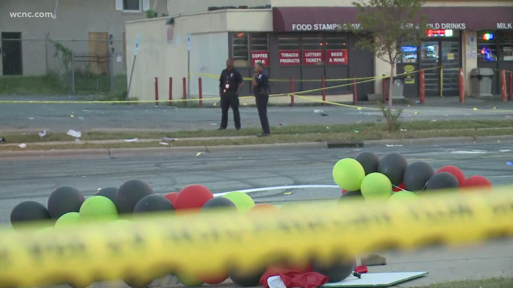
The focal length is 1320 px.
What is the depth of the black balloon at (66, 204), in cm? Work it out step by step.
Endpoints: (48, 200), (84, 200)
True size ≈ 32.4 cm
Size in pixels = 84 − 48 = 36 px
Distance from the camera = focal length × true size ÷ size in pixels = 1320 × 32.4 ÷ 36 = 1188.0 cm
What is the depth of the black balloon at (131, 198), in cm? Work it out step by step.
Endpoints: (118, 213), (148, 184)
True size ≈ 35.1 cm
Size in pixels = √((148 − 118)² + (213 − 184)²) = 42 px
Distance from the camera = focal length × true size ÷ size in pixels = 1320 × 35.1 ÷ 42 = 1103.1 cm
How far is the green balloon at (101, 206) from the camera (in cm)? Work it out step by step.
Endpoints: (79, 211), (117, 211)
True size ≈ 31.7 cm
Size in pixels = 117 − 79 = 38 px
Distance from the camera = focal length × true size ÷ size in pixels = 1320 × 31.7 ÷ 38 = 1101.2 cm
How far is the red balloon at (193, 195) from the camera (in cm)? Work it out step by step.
Endpoints: (176, 198), (213, 196)
True size ≈ 31.5 cm
Size in pixels = √((213 − 176)² + (198 − 196)²) = 37 px
Distance from the camera = focal length × true size ÷ size in pixels = 1320 × 31.5 ÷ 37 = 1123.8 cm
